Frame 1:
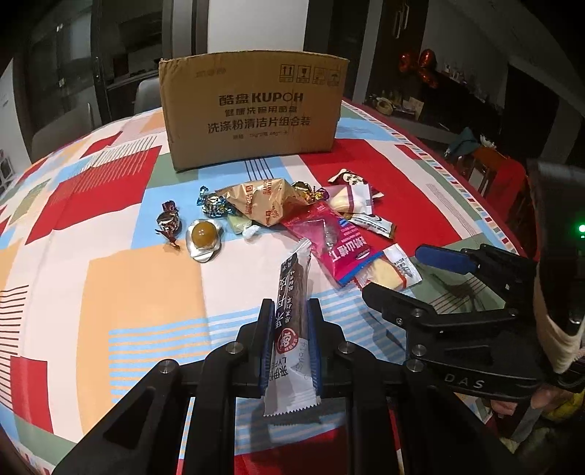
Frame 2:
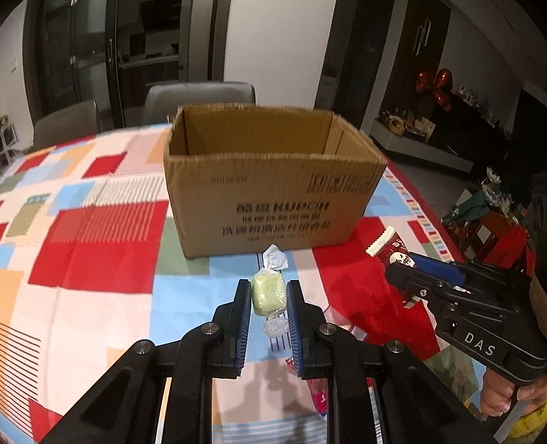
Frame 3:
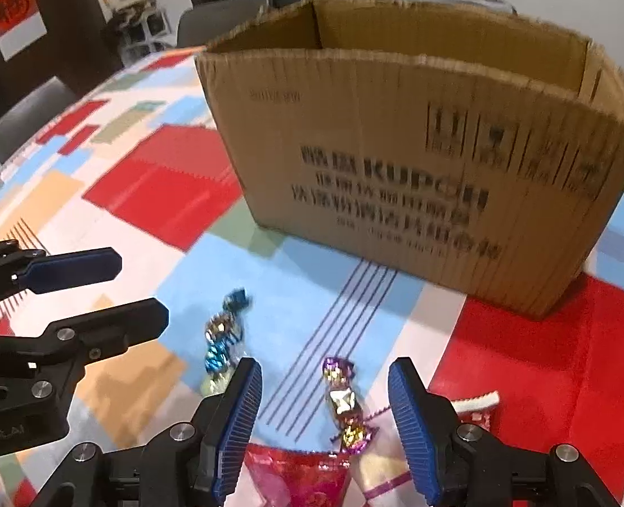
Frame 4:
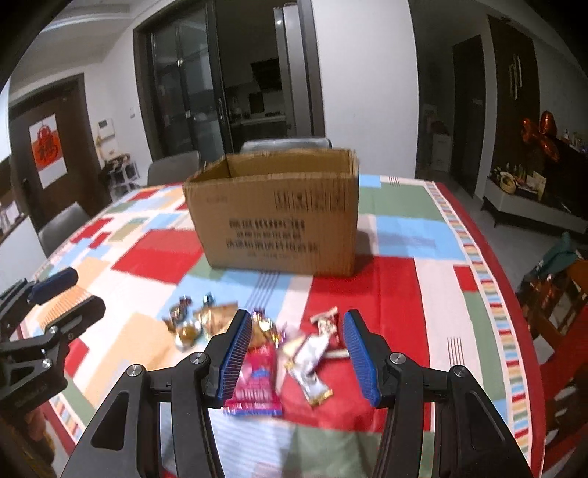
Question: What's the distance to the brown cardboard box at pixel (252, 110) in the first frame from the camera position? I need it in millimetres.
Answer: Roughly 231 mm

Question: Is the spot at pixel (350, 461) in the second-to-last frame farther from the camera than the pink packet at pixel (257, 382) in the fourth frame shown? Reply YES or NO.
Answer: NO

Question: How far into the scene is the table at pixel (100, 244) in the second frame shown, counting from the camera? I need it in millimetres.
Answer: Roughly 267 mm

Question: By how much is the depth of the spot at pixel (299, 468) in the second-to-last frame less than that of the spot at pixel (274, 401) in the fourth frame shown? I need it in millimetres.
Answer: 32 mm

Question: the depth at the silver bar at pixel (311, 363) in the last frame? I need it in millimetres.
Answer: Roughly 210 mm

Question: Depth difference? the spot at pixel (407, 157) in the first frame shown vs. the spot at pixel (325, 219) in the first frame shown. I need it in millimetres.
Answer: Roughly 174 mm

